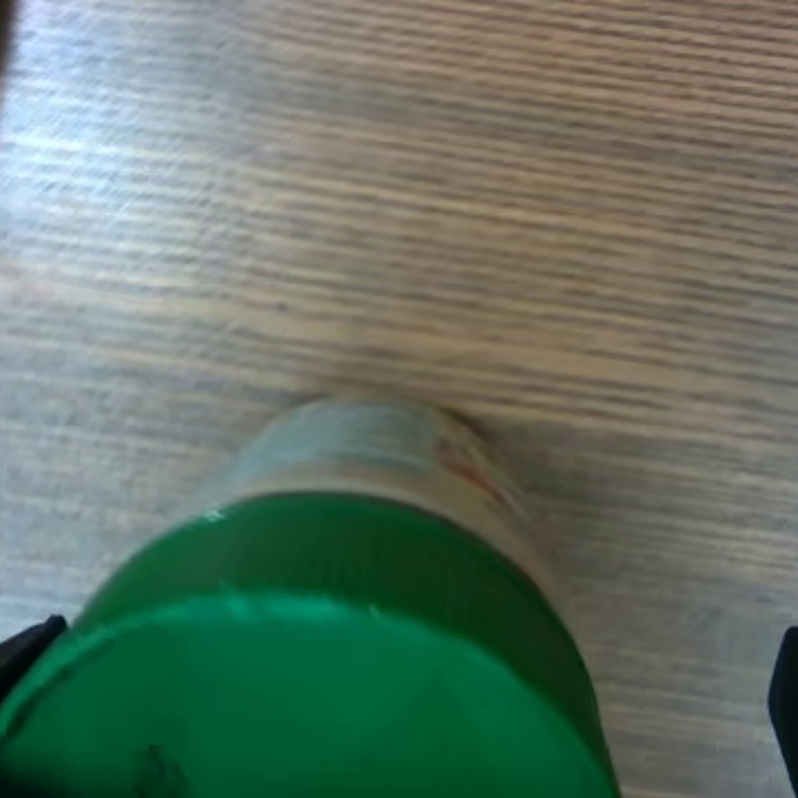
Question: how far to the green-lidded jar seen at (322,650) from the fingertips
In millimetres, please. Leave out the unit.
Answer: 38

